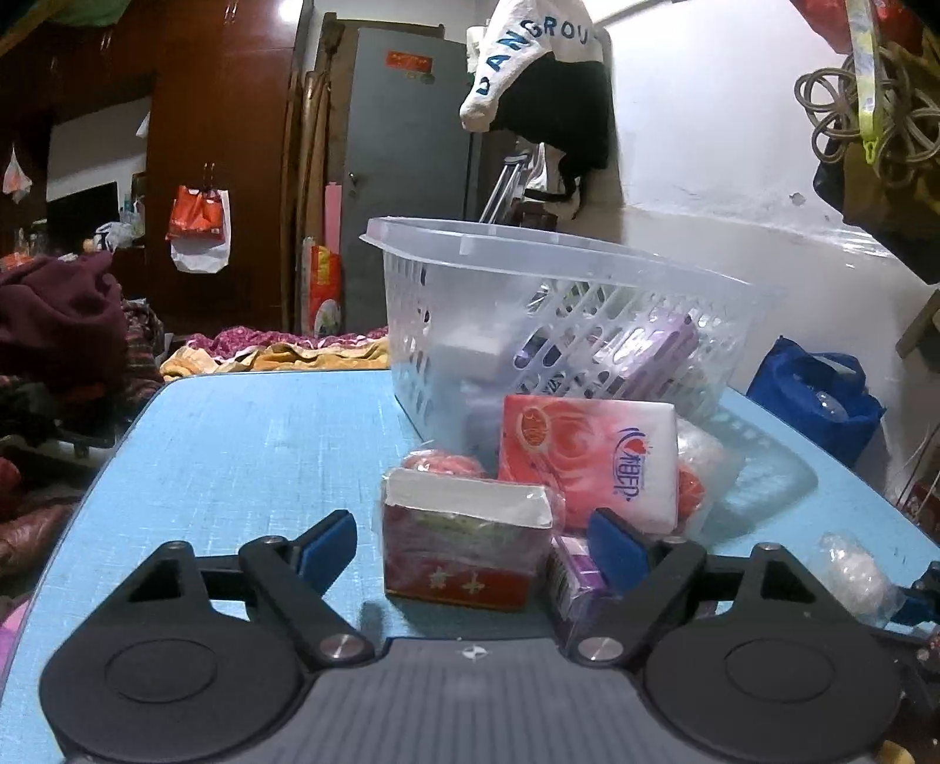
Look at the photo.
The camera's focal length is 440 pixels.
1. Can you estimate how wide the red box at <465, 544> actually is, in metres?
Around 0.058m across.
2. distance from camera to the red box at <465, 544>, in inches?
5.8in.
